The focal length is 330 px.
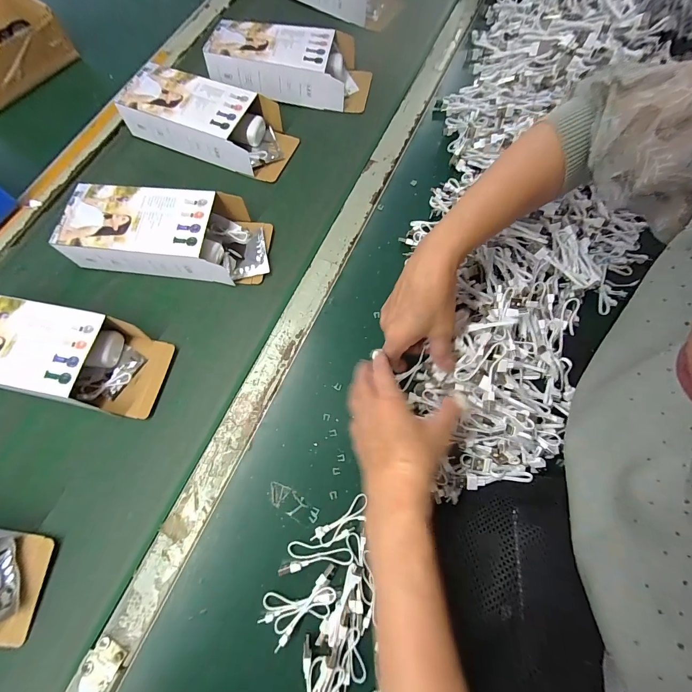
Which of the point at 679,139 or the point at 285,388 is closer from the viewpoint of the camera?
the point at 679,139

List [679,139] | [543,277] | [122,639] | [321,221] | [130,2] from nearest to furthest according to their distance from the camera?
[679,139]
[122,639]
[543,277]
[321,221]
[130,2]

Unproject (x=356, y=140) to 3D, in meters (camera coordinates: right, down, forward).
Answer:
(0.017, -0.327, 0.519)

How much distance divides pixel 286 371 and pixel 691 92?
400 millimetres

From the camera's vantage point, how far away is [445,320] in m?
0.307

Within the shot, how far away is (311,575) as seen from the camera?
31.6 centimetres

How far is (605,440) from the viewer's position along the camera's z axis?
26.8 cm

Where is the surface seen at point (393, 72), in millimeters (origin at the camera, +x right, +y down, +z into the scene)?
(92, -529, 629)

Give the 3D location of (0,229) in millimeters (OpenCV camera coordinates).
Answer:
(-491, -166, 462)

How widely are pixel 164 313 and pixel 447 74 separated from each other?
0.589 meters

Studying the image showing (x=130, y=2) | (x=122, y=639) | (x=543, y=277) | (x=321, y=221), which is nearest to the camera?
(x=122, y=639)

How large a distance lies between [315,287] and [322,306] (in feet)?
0.093

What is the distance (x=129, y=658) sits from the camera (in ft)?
1.003

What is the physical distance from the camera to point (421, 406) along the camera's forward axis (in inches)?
14.24

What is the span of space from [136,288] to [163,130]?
0.809ft

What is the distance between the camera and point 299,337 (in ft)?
1.338

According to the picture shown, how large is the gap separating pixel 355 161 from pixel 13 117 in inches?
23.83

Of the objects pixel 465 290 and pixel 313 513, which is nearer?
pixel 313 513

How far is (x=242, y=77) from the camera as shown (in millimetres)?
515

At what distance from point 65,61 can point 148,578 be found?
0.823 metres

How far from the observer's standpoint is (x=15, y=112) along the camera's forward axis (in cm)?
56.3

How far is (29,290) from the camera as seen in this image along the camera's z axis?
0.435 meters
